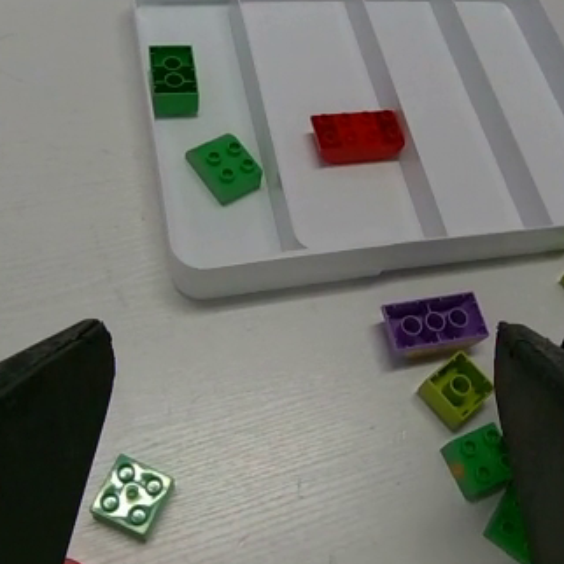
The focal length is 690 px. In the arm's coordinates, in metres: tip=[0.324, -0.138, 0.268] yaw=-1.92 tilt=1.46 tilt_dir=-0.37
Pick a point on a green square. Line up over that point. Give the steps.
Green square: pixel (133, 494)
Going straight down, the gripper lands at: (218, 551)
Error right in the image ≈ -0.047 m
Error up in the image ≈ 0.023 m
Image right, in the arm's axes = (cos(yaw), sin(yaw)) = (cos(-1.92), sin(-1.92)) = (-0.342, -0.940)
Image up, in the arm's axes = (-sin(yaw), cos(yaw)) = (0.940, -0.342)
Move = error right * image right + error up * image up = -0.047 * (-0.342, -0.940) + 0.023 * (0.940, -0.342) = (0.038, 0.036) m
Target = tip + move = (0.324, -0.138) + (0.038, 0.036) = (0.362, -0.102) m
Length of the move = sqrt(0.038^2 + 0.036^2) = 0.052 m
Lined up before the move (within 0.02 m)? 0.052 >= 0.02, so no
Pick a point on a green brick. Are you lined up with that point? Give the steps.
Green brick: pixel (223, 162)
Going straight down, the gripper lands at: (218, 551)
Error right in the image ≈ -0.021 m
Error up in the image ≈ 0.238 m
Image right, in the arm's axes = (cos(yaw), sin(yaw)) = (cos(-1.92), sin(-1.92)) = (-0.342, -0.940)
Image up, in the arm's axes = (-sin(yaw), cos(yaw)) = (0.940, -0.342)
Move = error right * image right + error up * image up = -0.021 * (-0.342, -0.940) + 0.238 * (0.940, -0.342) = (0.231, -0.062) m
Target = tip + move = (0.324, -0.138) + (0.231, -0.062) = (0.555, -0.200) m
Length of the move = sqrt(0.231^2 + (-0.062)^2) = 0.239 m
Lined up (within 0.02 m)? 0.239 >= 0.02, so no
